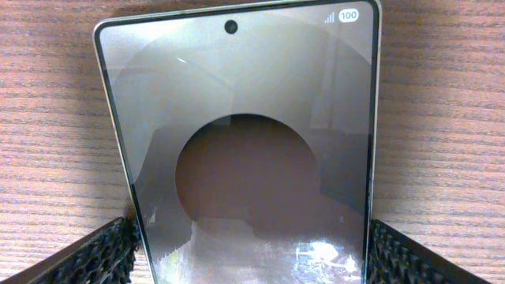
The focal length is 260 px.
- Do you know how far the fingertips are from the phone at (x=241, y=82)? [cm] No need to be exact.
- Close to 6 cm.
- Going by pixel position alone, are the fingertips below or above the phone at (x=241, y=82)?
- The fingertips appear below the phone at (x=241, y=82) in the frame.
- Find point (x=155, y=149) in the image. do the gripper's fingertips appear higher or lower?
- In the image, the gripper's fingertips appear lower than point (x=155, y=149).
